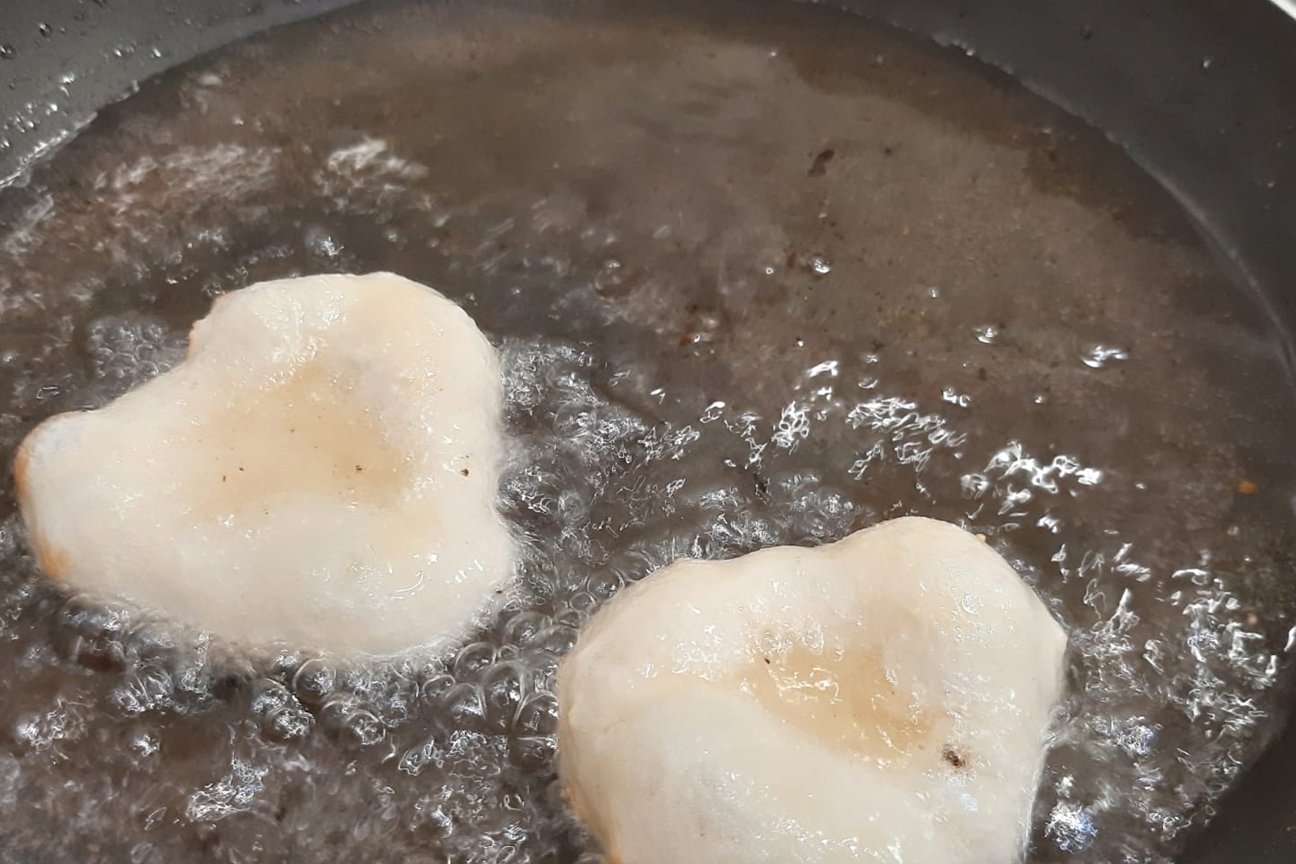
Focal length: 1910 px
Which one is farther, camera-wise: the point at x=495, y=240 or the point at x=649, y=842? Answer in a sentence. The point at x=495, y=240 lies farther out.
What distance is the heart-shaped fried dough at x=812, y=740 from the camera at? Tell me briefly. Around 33.4 cm.
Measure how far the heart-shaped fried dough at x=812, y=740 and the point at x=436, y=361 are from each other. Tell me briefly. About 10.9 cm.
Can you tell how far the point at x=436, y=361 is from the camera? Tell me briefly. Looks like 38.2 cm.
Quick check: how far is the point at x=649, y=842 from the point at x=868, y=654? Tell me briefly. Somewhere around 5.3 cm.
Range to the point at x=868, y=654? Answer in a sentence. The depth is 34.5 cm.
